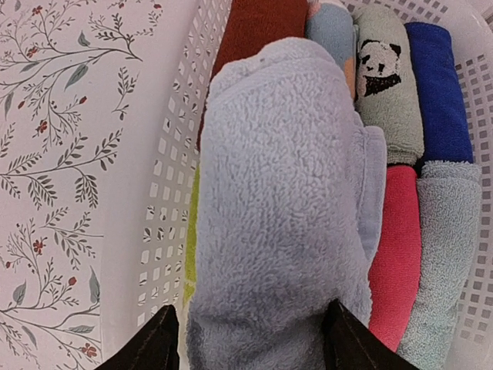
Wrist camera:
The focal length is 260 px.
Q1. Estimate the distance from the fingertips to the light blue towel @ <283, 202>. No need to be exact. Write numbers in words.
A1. Five centimetres

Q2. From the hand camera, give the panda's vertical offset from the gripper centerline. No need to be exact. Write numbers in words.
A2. Ten centimetres up

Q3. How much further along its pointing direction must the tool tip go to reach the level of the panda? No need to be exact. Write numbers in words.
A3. Twelve centimetres

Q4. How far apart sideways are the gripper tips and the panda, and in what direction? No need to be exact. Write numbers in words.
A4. Ten centimetres to the right

